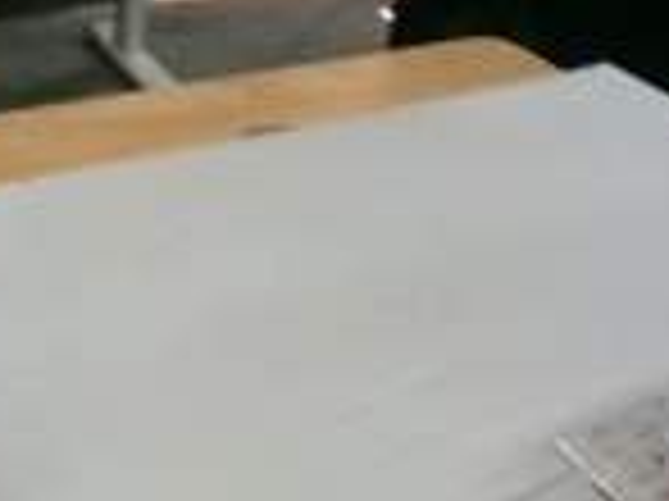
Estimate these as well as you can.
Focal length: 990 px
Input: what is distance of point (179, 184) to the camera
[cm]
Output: 45.3 cm.
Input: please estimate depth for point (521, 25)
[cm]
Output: 160.8 cm.
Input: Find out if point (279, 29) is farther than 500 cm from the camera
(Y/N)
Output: N.
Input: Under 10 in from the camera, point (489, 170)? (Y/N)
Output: N.
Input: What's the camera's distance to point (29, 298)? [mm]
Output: 370 mm.
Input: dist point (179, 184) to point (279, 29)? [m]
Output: 1.823 m.
